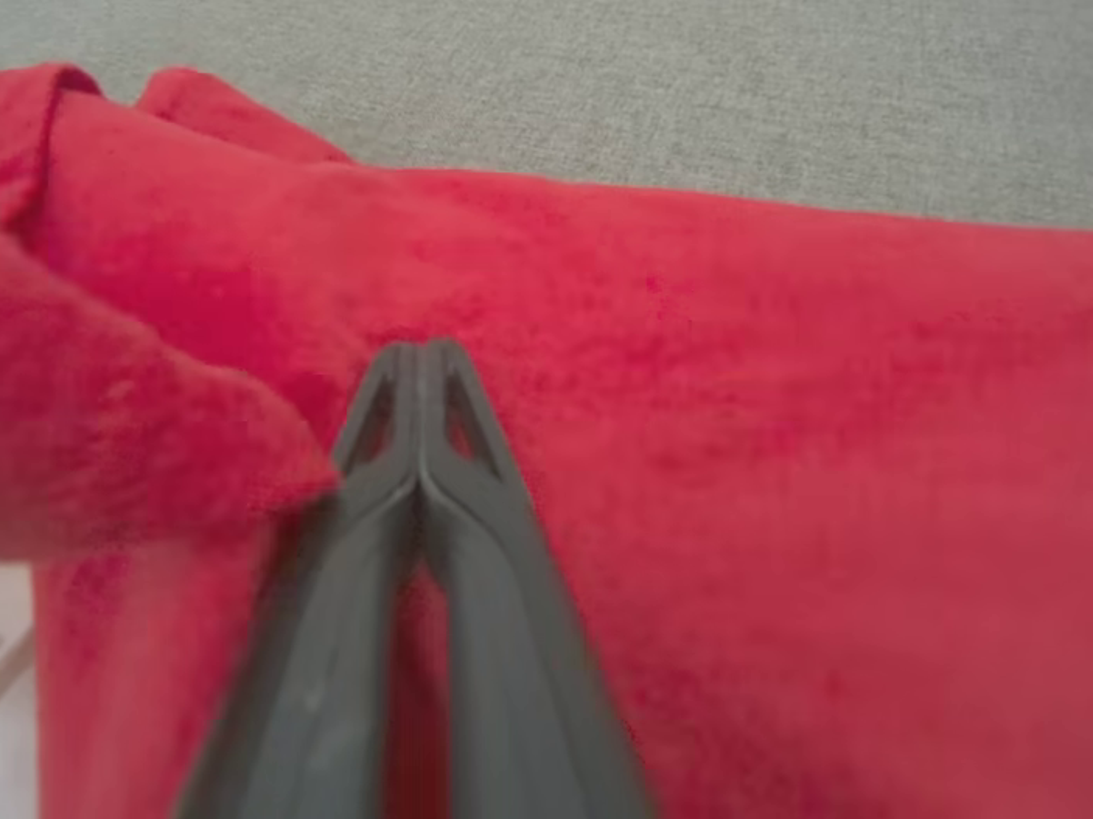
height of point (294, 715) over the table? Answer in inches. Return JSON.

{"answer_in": 1.4}

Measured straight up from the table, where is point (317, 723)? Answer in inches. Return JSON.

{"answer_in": 1.4}

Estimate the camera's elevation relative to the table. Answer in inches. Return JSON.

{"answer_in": 3.8}

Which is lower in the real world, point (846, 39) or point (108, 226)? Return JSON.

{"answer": "point (846, 39)"}

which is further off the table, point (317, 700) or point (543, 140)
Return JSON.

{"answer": "point (317, 700)"}

